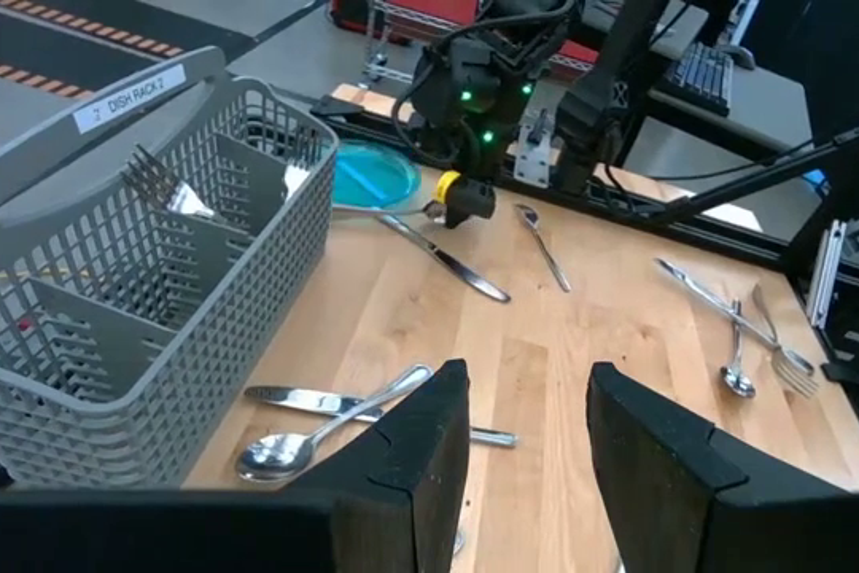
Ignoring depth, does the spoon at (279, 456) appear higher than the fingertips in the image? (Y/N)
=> N
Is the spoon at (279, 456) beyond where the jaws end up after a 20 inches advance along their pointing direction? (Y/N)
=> N
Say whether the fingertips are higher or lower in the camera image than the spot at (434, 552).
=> higher
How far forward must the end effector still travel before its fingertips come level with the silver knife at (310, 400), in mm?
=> 264 millimetres
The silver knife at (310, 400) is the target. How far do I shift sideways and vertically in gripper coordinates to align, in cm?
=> left: 15.6 centimetres, down: 17.0 centimetres
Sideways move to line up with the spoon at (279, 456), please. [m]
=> left: 0.158 metres
